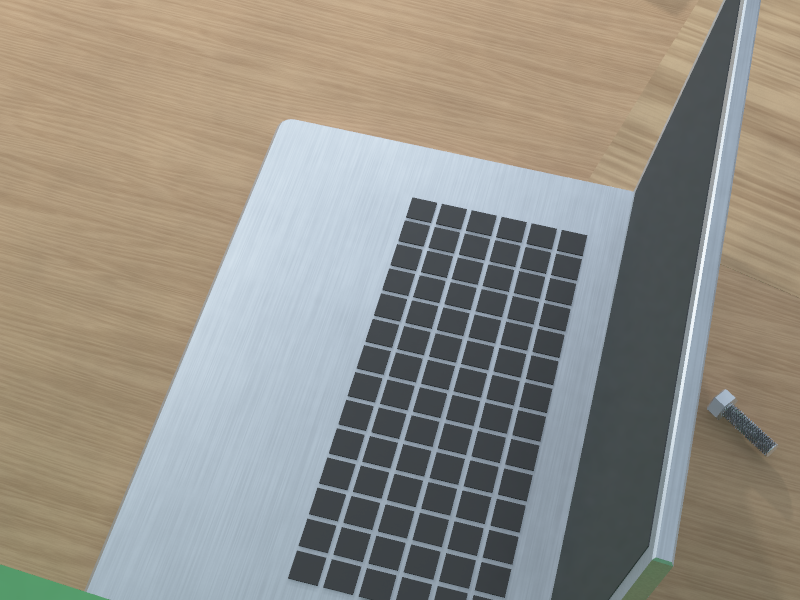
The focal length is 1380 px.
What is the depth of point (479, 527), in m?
0.734
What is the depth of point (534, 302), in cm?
81.8
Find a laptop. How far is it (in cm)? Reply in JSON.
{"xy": [442, 372], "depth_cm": 78.9}
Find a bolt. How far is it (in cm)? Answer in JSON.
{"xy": [740, 421], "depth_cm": 77.8}
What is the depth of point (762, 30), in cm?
97.3
